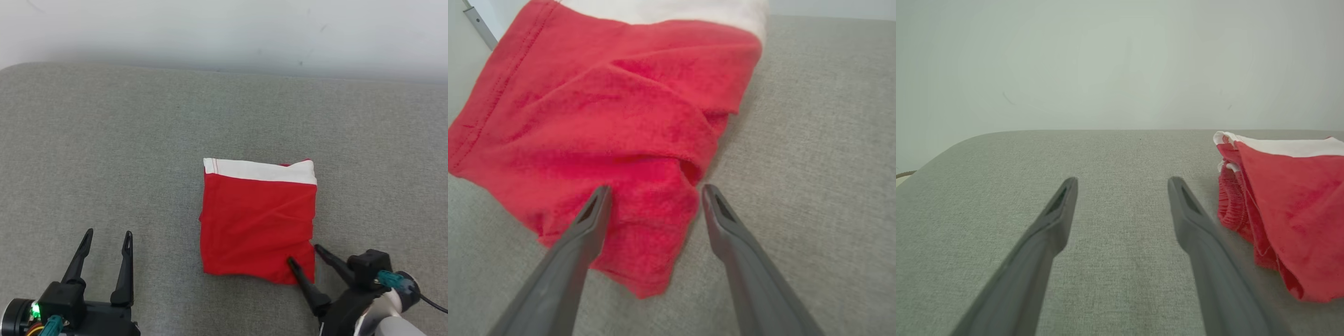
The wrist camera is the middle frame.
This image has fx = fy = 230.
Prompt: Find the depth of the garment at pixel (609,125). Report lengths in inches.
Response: 4.2

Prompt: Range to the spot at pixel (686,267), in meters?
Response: 0.100

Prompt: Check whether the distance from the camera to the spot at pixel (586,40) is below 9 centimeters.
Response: No

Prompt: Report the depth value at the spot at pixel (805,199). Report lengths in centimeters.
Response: 10.9

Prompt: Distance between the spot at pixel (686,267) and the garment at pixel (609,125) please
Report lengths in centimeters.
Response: 7.3

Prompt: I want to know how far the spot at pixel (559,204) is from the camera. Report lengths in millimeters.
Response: 99

